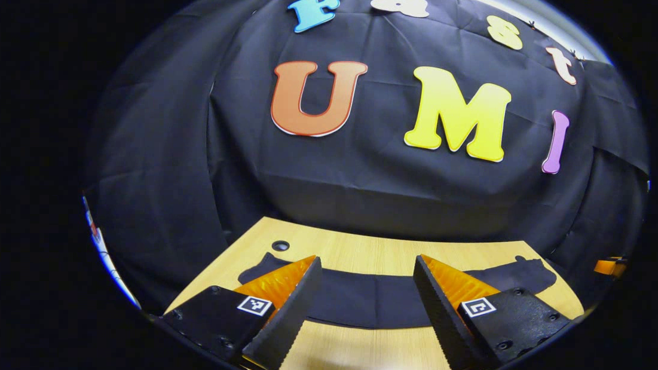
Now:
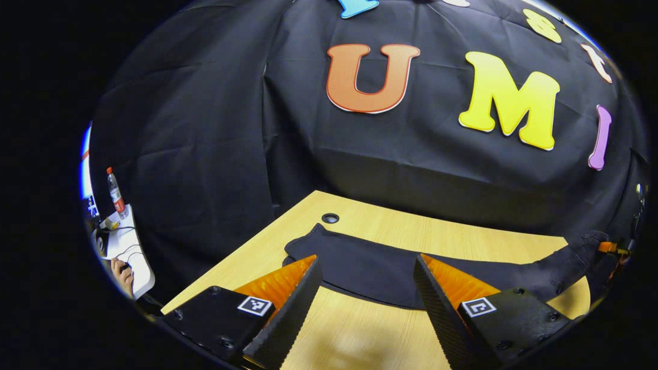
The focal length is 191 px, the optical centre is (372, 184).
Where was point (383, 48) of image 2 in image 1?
[331, 65]
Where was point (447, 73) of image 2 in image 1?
[394, 90]
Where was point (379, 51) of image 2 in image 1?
[326, 68]
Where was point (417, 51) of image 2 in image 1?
[364, 68]
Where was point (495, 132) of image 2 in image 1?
[442, 149]
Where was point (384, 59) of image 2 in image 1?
[331, 77]
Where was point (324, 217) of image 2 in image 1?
[274, 245]
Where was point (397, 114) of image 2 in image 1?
[342, 136]
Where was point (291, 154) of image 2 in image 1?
[238, 179]
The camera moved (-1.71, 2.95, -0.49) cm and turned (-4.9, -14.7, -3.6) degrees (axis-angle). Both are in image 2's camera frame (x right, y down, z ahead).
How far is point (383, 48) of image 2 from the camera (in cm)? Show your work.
In image 1: (331, 65)
Lens distortion: too large to triangulate
Estimated depth ~ 47.0 cm
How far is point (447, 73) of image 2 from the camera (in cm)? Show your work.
In image 1: (394, 90)
Lens distortion: too large to triangulate
Estimated depth ~ 44.7 cm
